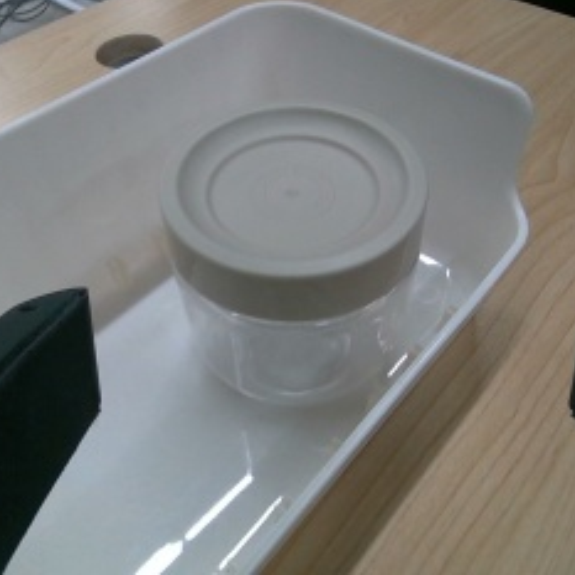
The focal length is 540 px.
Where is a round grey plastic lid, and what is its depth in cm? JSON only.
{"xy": [294, 188], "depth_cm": 16.3}
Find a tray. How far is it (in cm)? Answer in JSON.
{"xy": [203, 467], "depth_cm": 19.6}
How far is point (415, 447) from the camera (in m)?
0.200
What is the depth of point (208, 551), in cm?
17.9
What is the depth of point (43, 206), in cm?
19.5
